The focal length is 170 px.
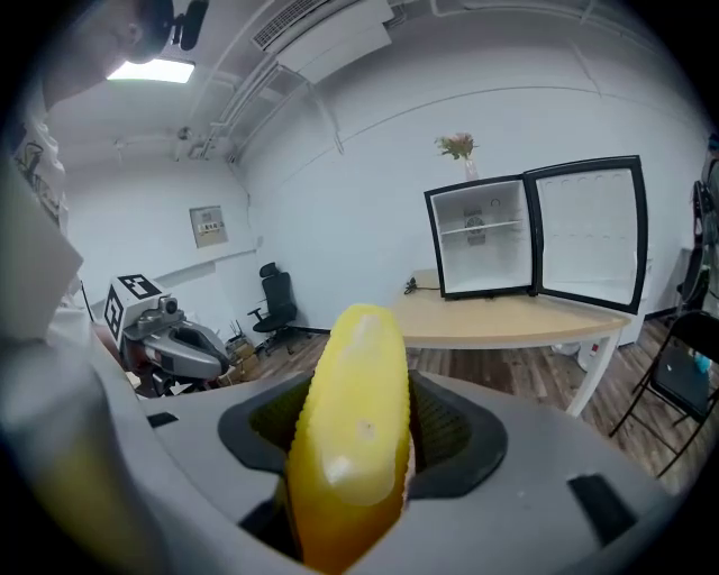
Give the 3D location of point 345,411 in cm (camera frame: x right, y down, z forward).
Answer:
(-0.8, 6.6, 7.9)

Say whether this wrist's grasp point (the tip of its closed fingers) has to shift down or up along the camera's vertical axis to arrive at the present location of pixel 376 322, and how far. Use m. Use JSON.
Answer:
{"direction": "up", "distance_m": 0.030}

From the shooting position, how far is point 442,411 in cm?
6.8

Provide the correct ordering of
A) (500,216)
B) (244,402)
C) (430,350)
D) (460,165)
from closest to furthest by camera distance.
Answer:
(244,402) → (500,216) → (460,165) → (430,350)

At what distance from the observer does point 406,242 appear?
1406 mm

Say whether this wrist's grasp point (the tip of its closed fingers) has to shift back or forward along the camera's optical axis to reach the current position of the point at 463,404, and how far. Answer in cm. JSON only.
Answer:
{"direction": "back", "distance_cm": 4.5}

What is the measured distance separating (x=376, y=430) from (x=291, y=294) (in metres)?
2.468

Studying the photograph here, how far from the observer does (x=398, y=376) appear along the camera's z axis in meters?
0.097

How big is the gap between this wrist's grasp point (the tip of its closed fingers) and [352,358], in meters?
0.018

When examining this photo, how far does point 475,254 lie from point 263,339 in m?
2.735

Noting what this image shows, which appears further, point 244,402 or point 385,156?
point 385,156

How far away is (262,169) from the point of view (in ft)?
6.080

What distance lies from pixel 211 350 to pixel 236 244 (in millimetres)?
2568

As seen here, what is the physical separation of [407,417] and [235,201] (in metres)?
3.000

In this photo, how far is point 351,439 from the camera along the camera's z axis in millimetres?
70

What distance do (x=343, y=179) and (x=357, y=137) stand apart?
419 mm

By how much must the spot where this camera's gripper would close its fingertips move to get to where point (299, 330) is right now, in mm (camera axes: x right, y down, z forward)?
(-957, 622, 2427)

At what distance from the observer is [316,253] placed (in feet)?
6.182

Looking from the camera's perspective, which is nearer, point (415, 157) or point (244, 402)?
point (244, 402)

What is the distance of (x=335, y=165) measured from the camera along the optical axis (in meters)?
1.442

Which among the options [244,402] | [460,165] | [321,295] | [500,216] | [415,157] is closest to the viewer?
[244,402]

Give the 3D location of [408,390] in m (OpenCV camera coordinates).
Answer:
(0.031, 0.066, 0.098)

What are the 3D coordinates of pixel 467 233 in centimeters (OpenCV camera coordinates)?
(53.8, -27.6, 75.0)

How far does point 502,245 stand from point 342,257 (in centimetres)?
139.9

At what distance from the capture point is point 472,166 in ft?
1.905

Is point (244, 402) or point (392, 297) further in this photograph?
point (392, 297)

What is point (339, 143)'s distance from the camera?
134.2 cm
